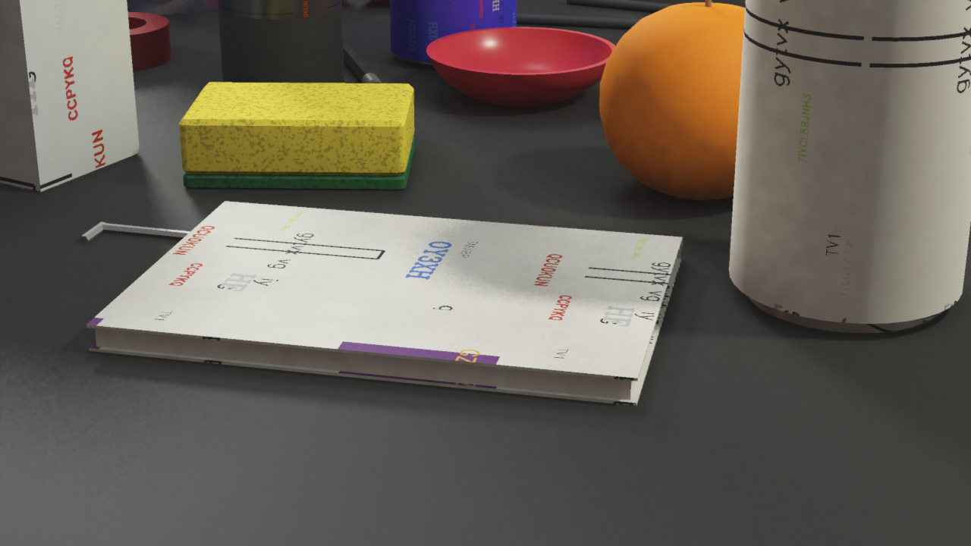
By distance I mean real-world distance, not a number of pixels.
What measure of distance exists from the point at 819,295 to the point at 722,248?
0.082 metres

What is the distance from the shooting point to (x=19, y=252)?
587 mm

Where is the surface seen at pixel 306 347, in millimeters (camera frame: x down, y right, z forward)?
(23, -54, 490)

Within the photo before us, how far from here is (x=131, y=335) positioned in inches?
19.86

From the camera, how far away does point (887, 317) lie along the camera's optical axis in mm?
512

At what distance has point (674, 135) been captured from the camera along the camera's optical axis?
601mm

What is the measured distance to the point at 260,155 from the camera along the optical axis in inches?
25.40

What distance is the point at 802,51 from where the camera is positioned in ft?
1.606

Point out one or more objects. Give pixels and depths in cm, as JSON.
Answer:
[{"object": "hex key", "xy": [132, 231], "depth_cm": 60.2}, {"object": "book", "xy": [404, 301], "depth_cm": 52.2}]

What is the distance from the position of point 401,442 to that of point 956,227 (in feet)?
0.638

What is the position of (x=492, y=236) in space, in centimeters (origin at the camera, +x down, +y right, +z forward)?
(-1.3, 0.3, 57.7)

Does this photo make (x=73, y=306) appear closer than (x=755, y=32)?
No

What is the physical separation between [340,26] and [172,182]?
0.158 m

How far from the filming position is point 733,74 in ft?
1.953

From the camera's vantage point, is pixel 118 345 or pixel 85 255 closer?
pixel 118 345

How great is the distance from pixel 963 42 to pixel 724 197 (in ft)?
0.520

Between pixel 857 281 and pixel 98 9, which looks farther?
pixel 98 9

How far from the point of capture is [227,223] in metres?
0.589
